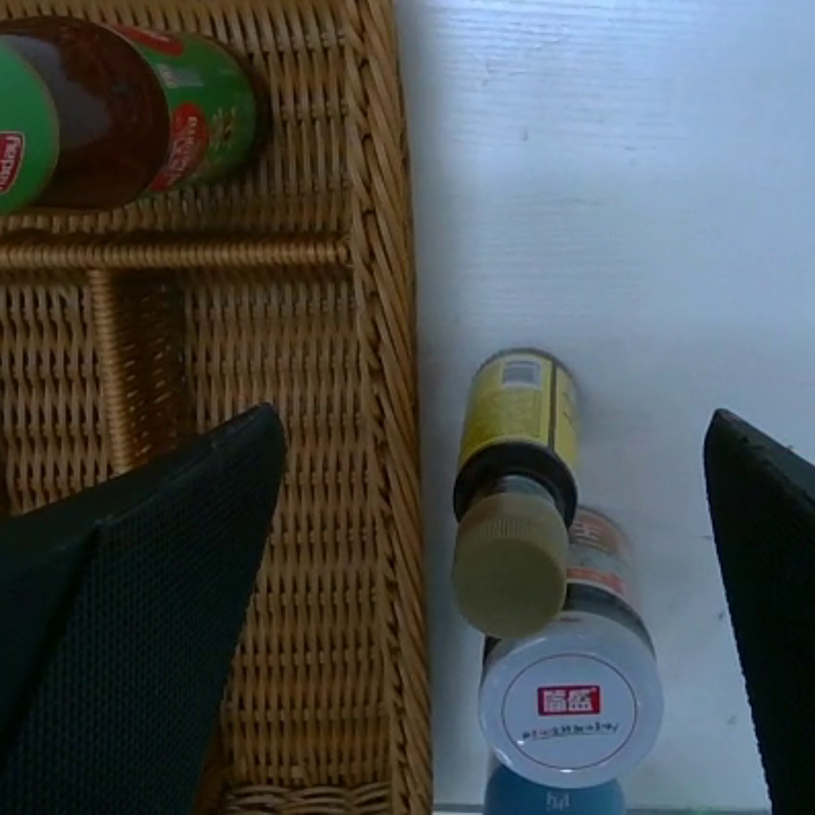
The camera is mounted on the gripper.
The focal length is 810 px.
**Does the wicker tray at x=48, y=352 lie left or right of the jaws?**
Left

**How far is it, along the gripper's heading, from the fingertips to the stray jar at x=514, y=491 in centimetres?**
1.9 cm

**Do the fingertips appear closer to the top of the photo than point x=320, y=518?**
Yes

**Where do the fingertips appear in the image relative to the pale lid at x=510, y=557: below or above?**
Above

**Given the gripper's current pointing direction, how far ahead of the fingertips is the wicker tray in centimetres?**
11.9 cm

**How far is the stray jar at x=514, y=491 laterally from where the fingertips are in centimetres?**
0.3 cm right

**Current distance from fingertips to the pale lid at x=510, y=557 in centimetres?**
5.2 cm

